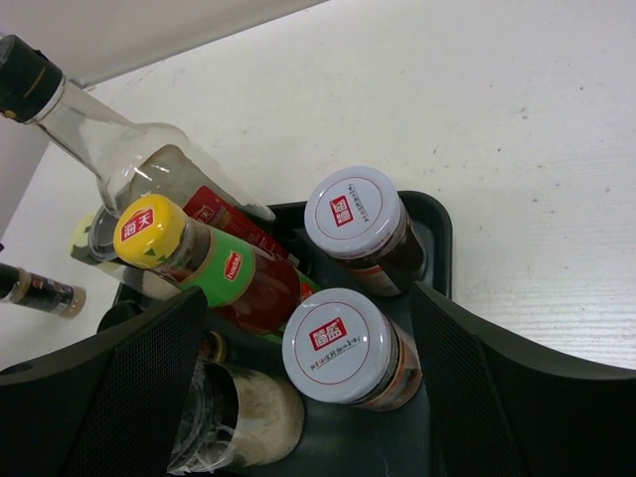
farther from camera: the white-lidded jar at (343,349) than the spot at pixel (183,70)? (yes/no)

No.

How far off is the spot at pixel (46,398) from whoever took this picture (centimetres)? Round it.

6 centimetres.

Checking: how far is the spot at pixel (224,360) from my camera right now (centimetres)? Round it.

35 centimetres.

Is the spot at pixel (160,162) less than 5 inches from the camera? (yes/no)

No.

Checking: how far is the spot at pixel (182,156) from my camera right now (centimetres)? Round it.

23 centimetres.

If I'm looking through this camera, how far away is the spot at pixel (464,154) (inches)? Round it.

13 inches.

